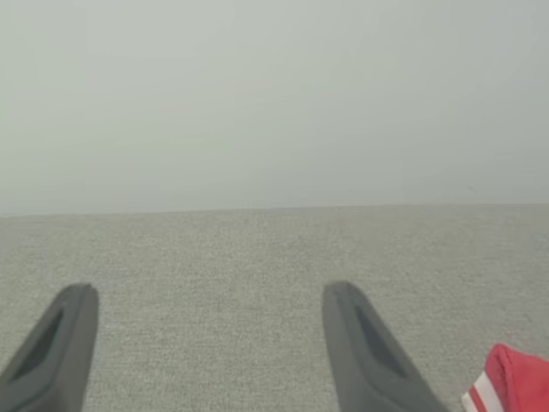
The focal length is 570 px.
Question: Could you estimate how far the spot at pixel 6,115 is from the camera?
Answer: 68.1 cm.

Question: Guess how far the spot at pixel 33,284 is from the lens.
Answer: 38.3 cm.

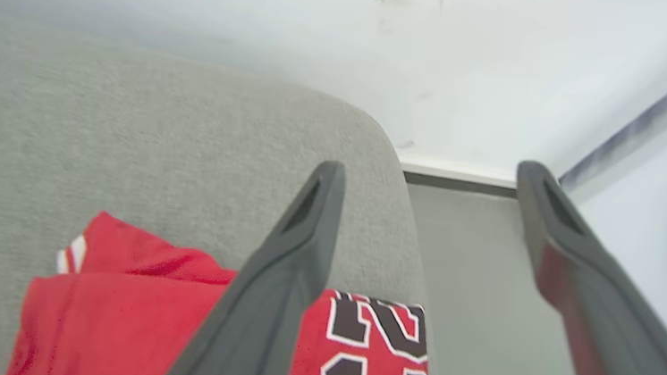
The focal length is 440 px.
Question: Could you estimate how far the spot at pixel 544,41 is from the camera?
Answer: 52.9 cm.

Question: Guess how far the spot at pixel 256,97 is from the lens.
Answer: 36.6 cm.

